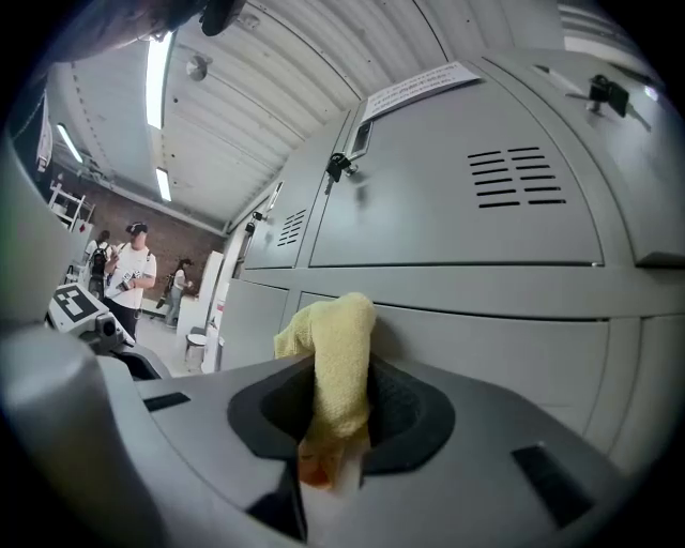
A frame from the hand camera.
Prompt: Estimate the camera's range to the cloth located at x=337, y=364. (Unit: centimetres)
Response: Approximately 8.4 cm.

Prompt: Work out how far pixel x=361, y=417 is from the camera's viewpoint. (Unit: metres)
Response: Approximately 0.080 m.

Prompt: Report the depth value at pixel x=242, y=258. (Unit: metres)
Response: Approximately 3.441 m.

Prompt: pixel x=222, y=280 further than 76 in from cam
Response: Yes.

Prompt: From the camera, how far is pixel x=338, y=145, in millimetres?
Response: Approximately 264 mm.

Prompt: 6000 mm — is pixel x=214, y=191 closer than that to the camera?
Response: Yes.

